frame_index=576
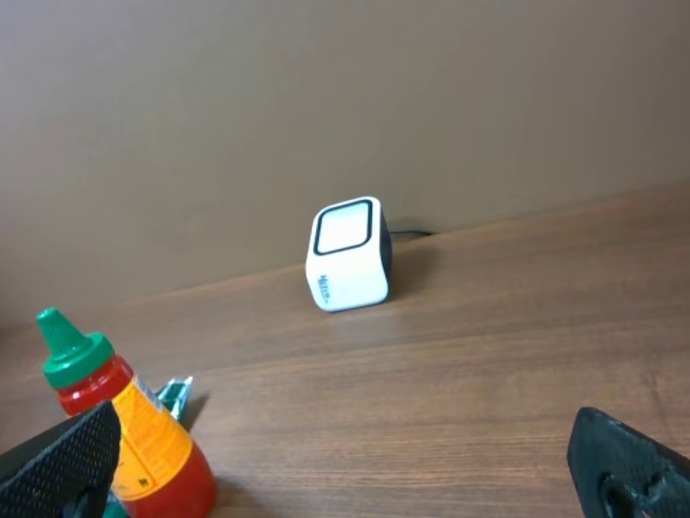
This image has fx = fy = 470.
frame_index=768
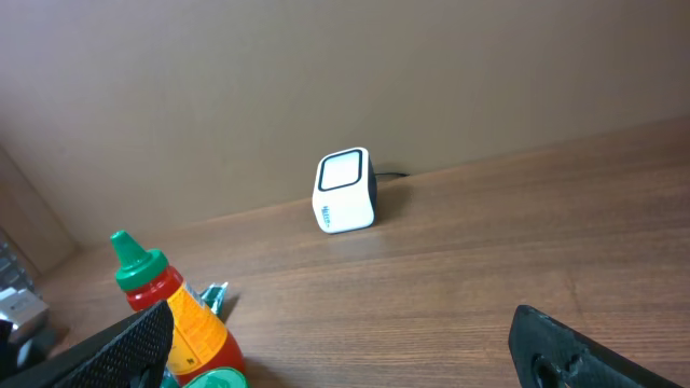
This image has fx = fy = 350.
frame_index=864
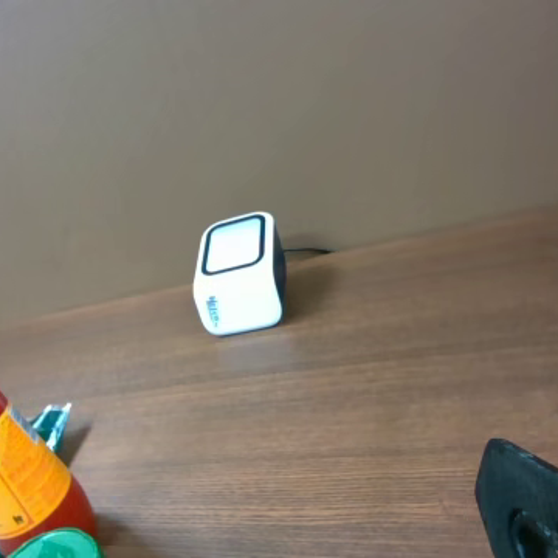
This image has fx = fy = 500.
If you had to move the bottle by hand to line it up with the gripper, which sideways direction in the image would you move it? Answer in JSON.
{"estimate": "right"}
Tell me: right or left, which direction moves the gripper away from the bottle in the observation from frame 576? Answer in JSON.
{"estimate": "right"}
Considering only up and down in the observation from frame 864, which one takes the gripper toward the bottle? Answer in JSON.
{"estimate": "down"}
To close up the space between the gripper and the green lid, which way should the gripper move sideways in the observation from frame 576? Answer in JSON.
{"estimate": "left"}
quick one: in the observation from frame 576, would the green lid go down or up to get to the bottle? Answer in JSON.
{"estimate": "down"}
